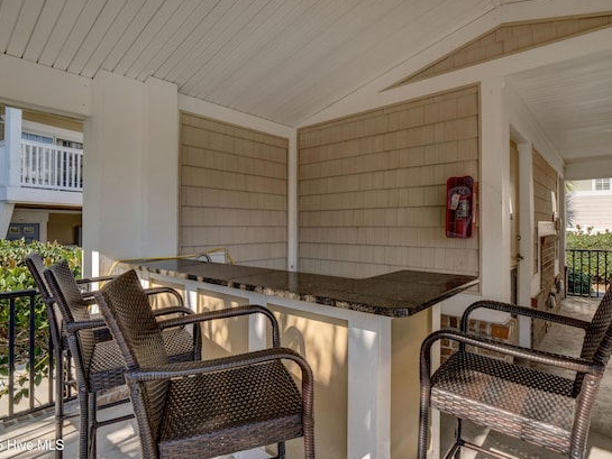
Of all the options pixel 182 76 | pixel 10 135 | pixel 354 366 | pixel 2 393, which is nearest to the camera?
pixel 354 366

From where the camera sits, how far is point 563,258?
656 centimetres

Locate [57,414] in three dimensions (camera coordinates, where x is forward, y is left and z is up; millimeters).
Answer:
(2021, 1343, -1005)

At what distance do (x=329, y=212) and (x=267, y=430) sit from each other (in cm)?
350

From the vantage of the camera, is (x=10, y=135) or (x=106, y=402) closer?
(x=106, y=402)

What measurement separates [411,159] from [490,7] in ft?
5.02

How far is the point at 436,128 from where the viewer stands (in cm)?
356

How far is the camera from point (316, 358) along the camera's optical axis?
5.45ft

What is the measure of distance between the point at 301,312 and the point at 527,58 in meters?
3.02

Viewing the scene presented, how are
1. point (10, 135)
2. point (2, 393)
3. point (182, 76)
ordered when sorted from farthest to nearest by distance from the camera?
point (10, 135), point (182, 76), point (2, 393)

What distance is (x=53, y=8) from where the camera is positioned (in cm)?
238

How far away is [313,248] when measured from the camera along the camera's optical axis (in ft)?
15.3

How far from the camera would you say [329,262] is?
178 inches

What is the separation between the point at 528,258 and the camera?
3955mm

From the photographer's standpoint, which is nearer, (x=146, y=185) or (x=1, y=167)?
(x=146, y=185)

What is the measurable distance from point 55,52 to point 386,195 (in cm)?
317

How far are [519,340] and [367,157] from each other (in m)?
2.55

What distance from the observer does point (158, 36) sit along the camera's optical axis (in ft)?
9.25

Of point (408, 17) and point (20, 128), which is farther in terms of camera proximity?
point (20, 128)

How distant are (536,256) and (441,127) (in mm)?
2140

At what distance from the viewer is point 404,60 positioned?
376cm

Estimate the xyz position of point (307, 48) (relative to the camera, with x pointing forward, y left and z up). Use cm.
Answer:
(331, -2, 167)

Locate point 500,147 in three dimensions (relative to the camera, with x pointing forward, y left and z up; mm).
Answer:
(3109, -1723, 726)
